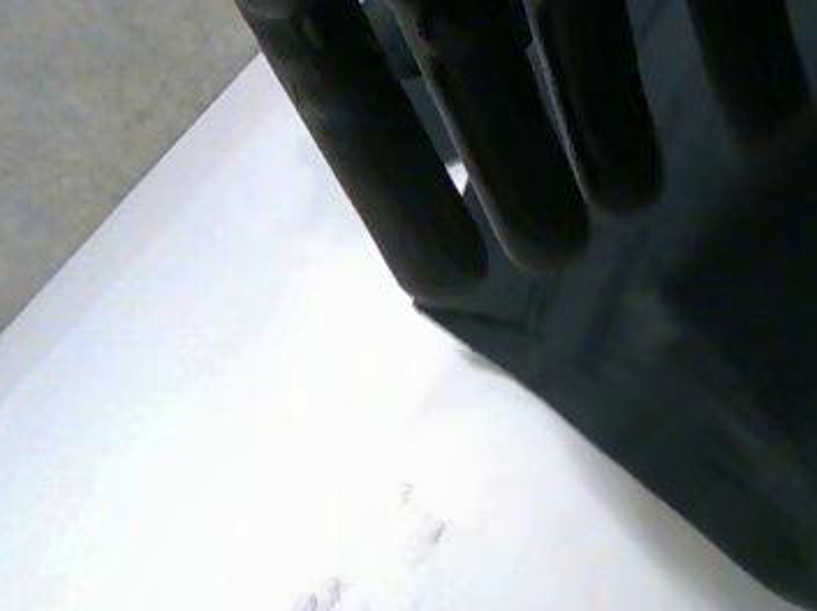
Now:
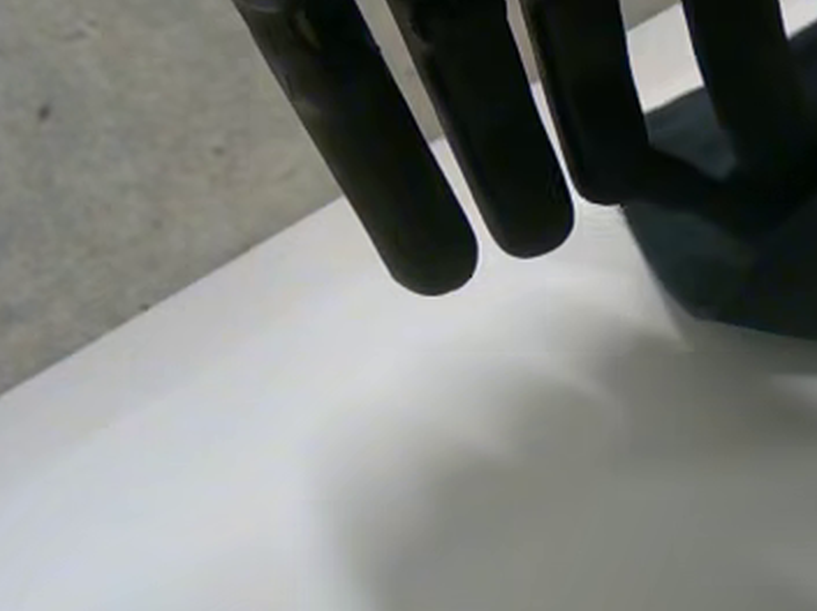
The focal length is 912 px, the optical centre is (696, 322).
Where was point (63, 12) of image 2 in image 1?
out of view
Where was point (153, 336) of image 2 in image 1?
[229, 112]
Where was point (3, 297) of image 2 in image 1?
[133, 105]
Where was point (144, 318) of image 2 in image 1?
[219, 102]
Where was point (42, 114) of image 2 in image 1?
out of view
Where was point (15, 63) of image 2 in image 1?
out of view
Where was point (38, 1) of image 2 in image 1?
out of view
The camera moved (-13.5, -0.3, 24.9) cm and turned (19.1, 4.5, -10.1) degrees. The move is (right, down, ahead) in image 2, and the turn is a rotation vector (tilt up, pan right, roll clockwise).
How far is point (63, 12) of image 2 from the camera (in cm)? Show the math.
In image 1: out of view, so can't triangulate
Depth by eye ≈ 41.3 cm
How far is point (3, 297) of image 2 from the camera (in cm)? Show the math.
In image 1: (133, 105)
Lens distortion: too large to triangulate
Depth by eye ≈ 42.2 cm
